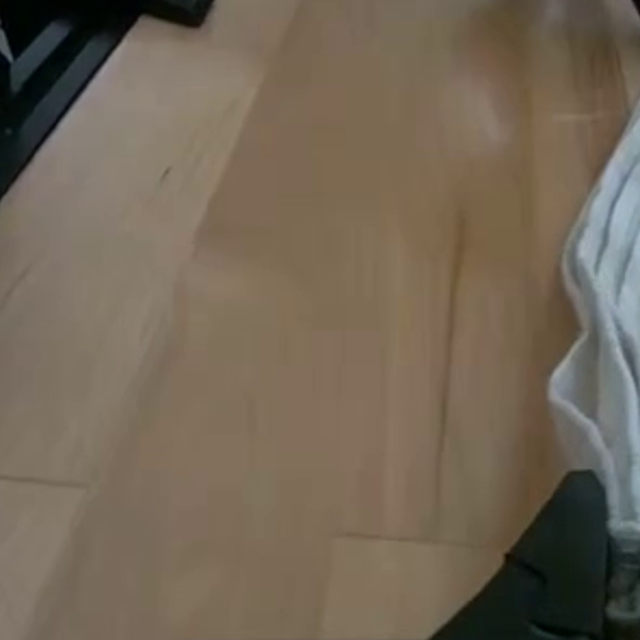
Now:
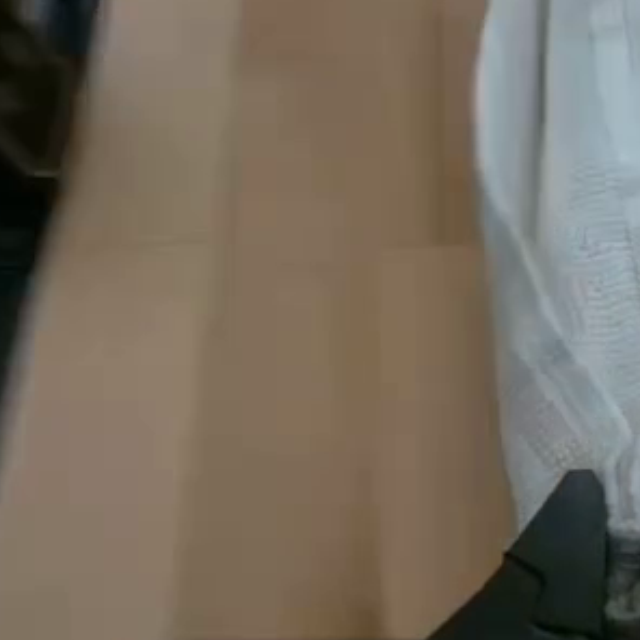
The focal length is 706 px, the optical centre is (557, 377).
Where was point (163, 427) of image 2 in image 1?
out of view
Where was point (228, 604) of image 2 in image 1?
out of view
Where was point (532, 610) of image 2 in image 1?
on the gripper
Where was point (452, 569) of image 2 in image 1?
out of view
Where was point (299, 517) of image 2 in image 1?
out of view
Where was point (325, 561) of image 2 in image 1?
out of view
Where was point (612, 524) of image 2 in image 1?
on the gripper
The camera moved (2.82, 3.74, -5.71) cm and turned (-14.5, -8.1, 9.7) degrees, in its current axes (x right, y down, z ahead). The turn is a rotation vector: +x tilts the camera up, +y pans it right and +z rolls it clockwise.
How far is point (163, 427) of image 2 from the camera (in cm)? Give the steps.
In image 1: out of view, so can't triangulate
Depth by eye ≈ 18.1 cm
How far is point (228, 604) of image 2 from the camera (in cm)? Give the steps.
In image 1: out of view, so can't triangulate
Depth by eye ≈ 16.4 cm
